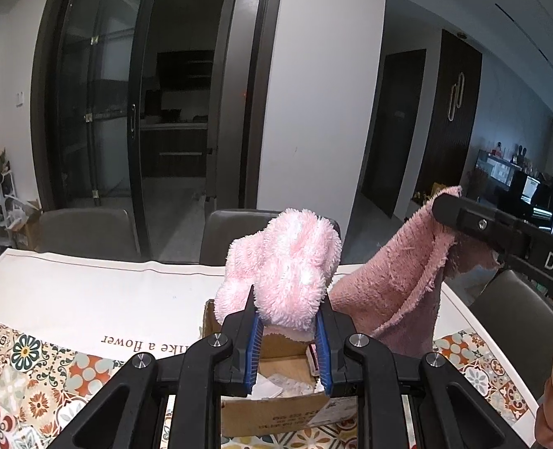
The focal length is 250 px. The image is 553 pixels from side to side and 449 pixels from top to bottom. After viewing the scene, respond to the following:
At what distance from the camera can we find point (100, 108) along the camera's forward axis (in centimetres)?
112.9

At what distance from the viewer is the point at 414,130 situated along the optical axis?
7.635 ft

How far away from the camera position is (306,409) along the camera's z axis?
0.221 metres

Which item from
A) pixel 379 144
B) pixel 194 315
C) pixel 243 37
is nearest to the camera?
pixel 194 315

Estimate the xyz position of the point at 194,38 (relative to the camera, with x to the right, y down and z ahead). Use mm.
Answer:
(-1088, -2392, 2497)

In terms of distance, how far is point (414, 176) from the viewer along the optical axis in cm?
236.6

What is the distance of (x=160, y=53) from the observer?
8.332 feet

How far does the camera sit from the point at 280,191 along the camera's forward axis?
1.418 m

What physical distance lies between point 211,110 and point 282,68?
0.514 m

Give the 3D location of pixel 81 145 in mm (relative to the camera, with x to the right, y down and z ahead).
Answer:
(-1250, -504, 1208)

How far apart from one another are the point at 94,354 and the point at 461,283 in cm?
245.0

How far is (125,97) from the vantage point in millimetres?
1138

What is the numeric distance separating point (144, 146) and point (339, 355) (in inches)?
138.14

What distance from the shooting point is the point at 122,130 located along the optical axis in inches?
48.54

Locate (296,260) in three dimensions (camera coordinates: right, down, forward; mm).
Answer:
(8, 14, 97)

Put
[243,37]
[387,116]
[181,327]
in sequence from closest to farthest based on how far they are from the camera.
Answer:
[181,327] → [243,37] → [387,116]

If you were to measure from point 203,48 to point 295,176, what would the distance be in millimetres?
2554

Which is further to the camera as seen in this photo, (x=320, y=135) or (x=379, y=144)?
(x=379, y=144)

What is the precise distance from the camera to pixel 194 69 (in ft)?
9.049

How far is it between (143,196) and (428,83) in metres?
2.774

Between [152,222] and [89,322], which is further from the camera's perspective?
[152,222]

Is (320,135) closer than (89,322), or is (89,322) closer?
(89,322)

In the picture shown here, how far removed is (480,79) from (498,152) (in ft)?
3.000
